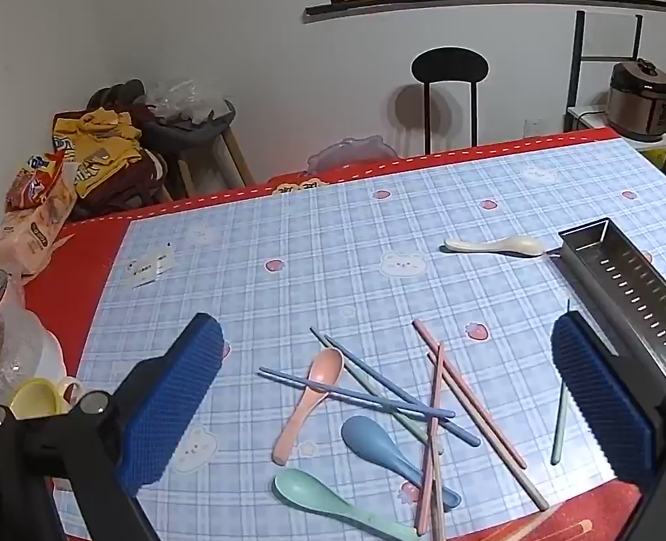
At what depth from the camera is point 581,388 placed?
9.0 centimetres

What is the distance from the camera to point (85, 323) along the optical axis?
22.96 inches

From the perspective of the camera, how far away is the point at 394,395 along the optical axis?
0.438 meters

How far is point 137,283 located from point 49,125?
67.4 centimetres

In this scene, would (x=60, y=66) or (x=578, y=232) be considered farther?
(x=60, y=66)

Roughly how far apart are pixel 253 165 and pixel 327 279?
1.055m

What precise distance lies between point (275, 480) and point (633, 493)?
1.167ft

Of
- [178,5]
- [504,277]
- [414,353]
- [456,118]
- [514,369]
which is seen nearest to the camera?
[514,369]

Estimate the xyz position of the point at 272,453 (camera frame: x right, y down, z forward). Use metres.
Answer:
(-0.069, 0.199, 0.412)

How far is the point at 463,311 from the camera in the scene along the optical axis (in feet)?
1.632

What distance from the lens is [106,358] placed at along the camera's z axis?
0.529 meters

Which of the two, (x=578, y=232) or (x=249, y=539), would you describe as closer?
(x=249, y=539)

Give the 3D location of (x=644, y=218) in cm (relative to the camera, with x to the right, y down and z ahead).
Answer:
(50.9, -6.7, 53.1)

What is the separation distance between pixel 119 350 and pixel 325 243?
0.357 meters

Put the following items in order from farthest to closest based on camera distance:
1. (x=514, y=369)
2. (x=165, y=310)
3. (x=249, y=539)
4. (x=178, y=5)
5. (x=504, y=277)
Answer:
(x=178, y=5) > (x=165, y=310) > (x=504, y=277) > (x=514, y=369) > (x=249, y=539)

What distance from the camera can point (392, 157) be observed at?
1.415 metres

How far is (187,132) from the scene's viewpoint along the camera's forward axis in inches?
43.35

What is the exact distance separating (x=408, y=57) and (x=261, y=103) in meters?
0.548

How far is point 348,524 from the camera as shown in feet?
1.133

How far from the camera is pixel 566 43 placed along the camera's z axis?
1.234m

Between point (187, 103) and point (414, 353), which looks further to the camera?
point (187, 103)

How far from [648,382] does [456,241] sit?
1.686 feet

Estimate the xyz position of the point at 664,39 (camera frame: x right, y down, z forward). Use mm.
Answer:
(1492, -1000, 1177)
